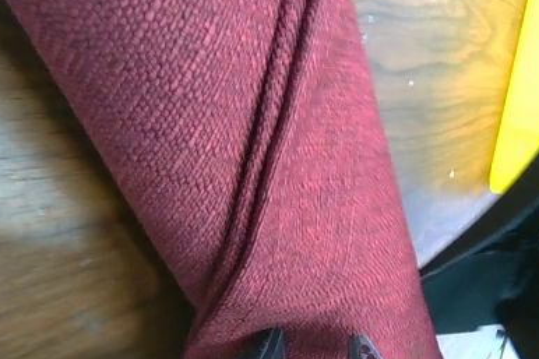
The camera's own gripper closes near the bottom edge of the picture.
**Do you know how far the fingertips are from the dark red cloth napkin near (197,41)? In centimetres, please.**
8.6 centimetres.

